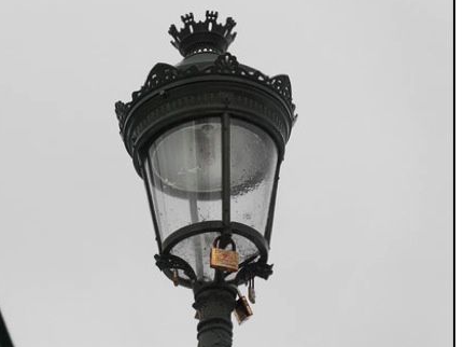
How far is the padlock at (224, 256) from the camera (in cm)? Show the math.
Opposite edges: (224, 236), (224, 272)
True size ≈ 14.7 cm
Size in the image = 272 - 236 = 36 px
Focal length ≈ 3220 px
Depth = focal length · true size / size in the image = 3220 · 14.7 / 36 = 1314.8 cm
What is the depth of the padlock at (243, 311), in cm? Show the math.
Opposite edges: (241, 295), (241, 324)
True size ≈ 12.4 cm
Size in the image = 324 - 295 = 29 px
Depth = focal length · true size / size in the image = 3220 · 12.4 / 29 = 1376.8 cm
